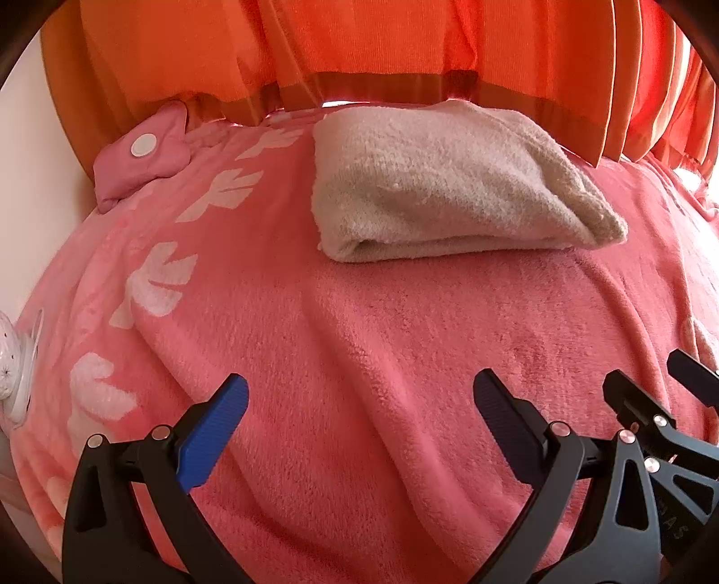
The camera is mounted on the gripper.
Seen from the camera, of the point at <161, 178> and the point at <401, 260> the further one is the point at <161, 178>.
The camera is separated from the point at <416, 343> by 153mm.
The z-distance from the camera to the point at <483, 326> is 156mm.
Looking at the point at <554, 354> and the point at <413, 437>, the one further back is the point at <554, 354>.
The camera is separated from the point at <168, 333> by 155mm.
